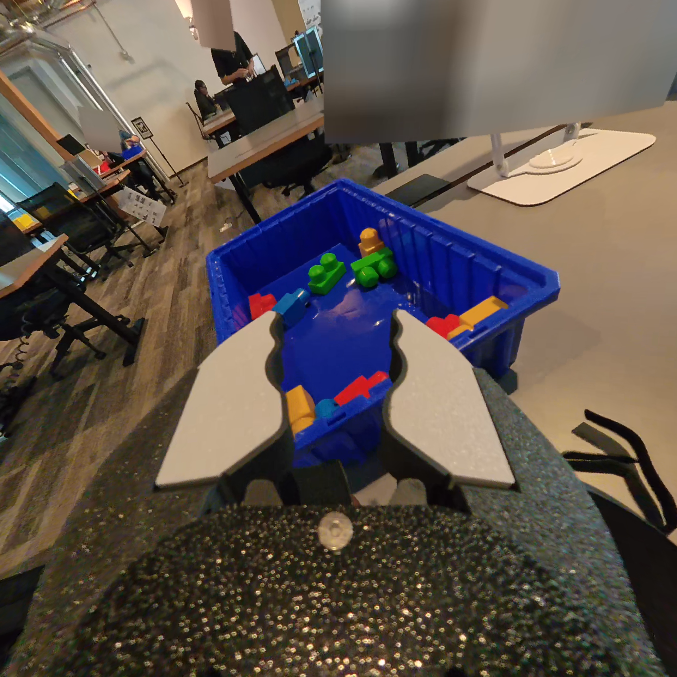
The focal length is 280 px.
In camera coordinates, the blue bin at (x=520, y=282) has a depth of 9 inches.
Of the spot at (x=627, y=274) and the spot at (x=258, y=147), the one with the larger depth is the spot at (x=258, y=147).
Taking depth into account, the spot at (x=521, y=462) and the spot at (x=605, y=160) are 24 inches apart.
The spot at (x=521, y=462) has a depth from the camera of 3 inches.
The estimated distance from the blue bin at (x=520, y=282) to the spot at (x=258, y=147) is 69 inches.
Between the spot at (x=60, y=462) and the spot at (x=41, y=30), the lens is nearest to the spot at (x=60, y=462).
